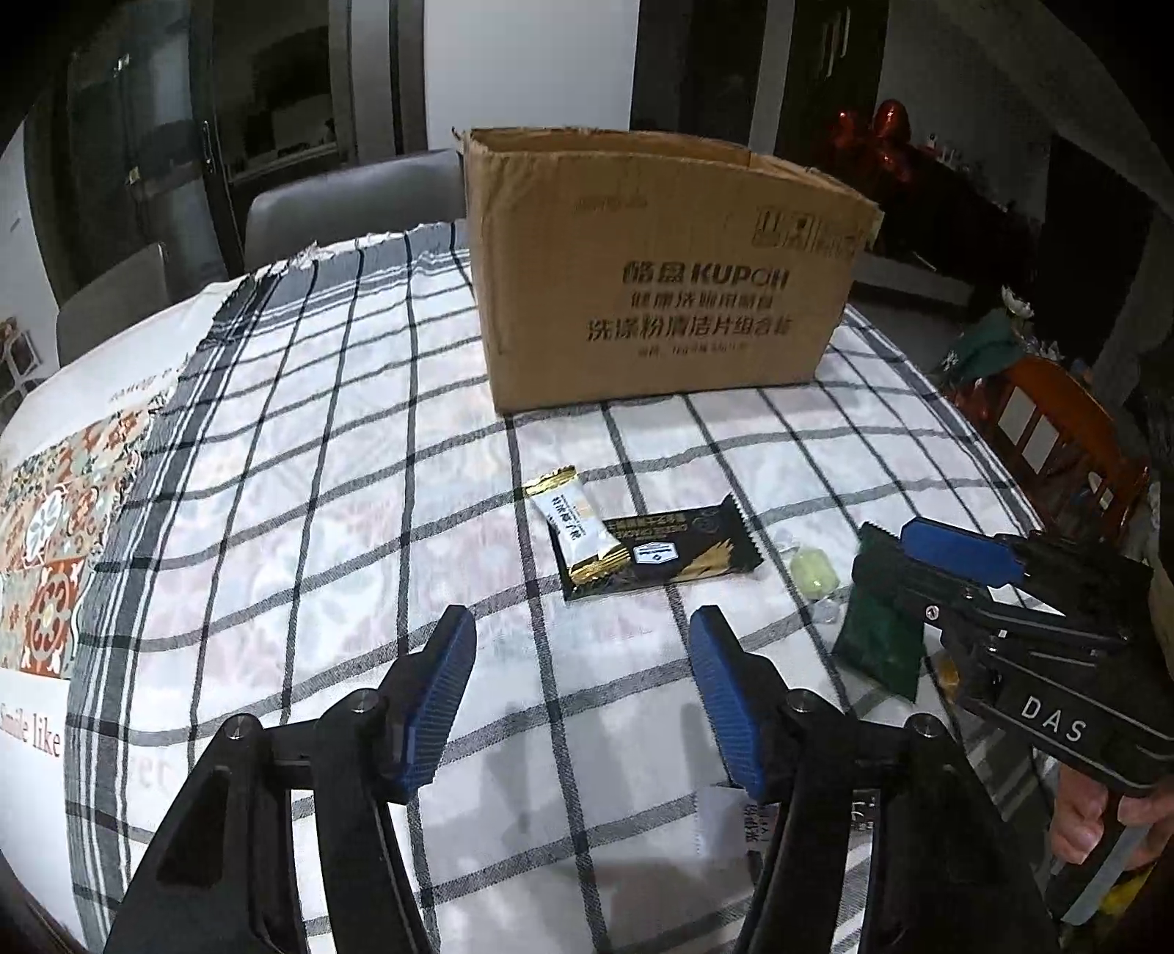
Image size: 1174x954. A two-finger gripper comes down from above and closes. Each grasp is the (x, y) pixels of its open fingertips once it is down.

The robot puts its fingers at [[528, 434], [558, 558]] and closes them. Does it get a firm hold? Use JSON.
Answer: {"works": false, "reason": "finger_hits_object"}

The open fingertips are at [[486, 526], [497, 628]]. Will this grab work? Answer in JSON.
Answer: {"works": false, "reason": "misses"}

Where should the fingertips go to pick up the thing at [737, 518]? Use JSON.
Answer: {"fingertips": [[634, 502], [663, 607]]}

